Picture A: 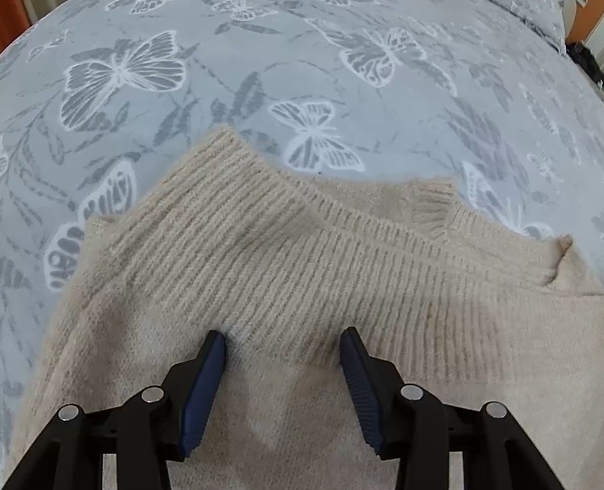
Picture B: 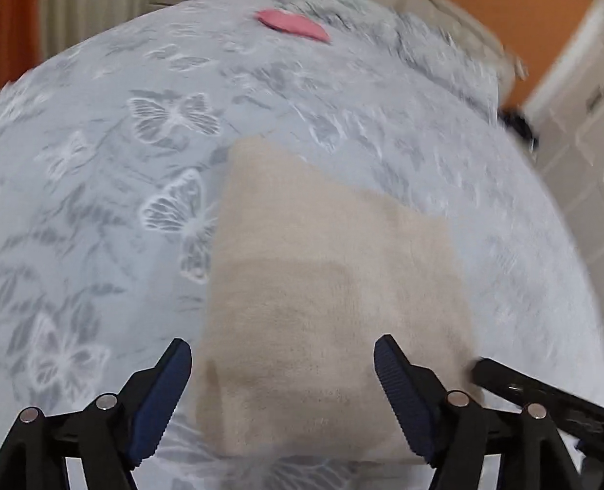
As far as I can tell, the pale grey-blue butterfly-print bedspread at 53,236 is 168 millimetres from the camera.
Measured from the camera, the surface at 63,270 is 159 millimetres away.
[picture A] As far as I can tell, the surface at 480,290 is 149 millimetres from the camera.
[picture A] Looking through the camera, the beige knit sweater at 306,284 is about 132 millimetres away.
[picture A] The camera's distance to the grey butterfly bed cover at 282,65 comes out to 204 millimetres.
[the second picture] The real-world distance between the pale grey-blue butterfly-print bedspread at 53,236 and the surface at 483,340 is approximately 428 millimetres.
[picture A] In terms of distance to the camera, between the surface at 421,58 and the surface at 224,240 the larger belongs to the surface at 421,58.
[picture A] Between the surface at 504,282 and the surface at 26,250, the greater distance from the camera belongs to the surface at 504,282.
